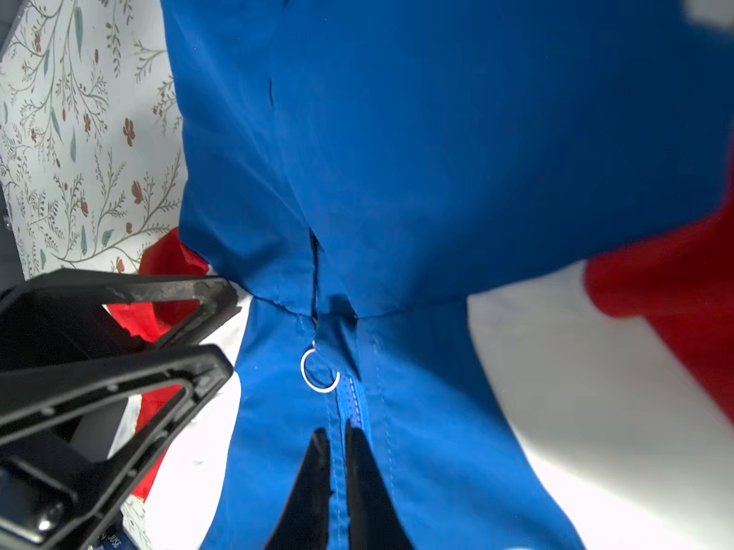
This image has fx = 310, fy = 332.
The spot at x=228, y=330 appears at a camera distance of 14.3 cm.
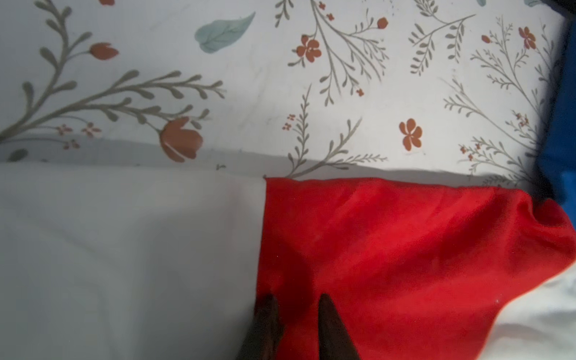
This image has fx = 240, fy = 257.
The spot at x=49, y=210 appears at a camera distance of 8.4 cm.
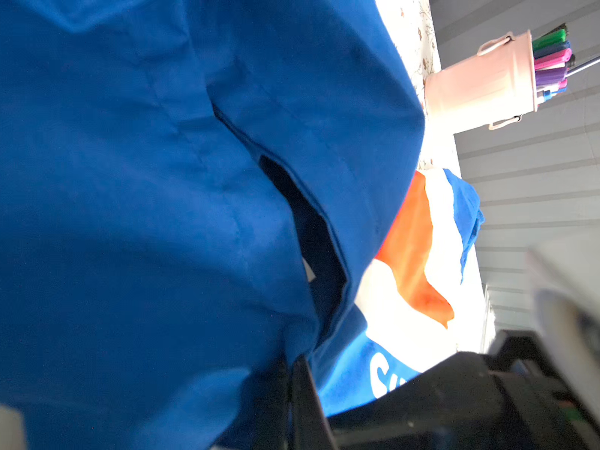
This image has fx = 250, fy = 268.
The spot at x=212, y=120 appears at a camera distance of 8.5 cm.
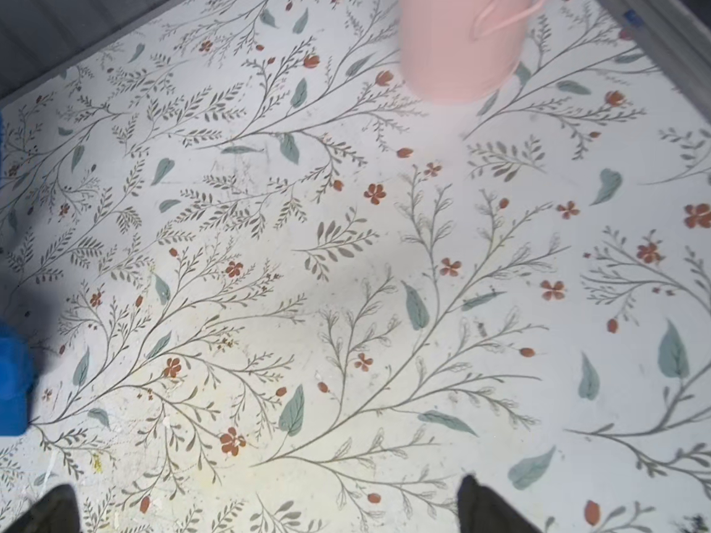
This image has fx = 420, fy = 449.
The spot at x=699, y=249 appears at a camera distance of 30.0 cm.
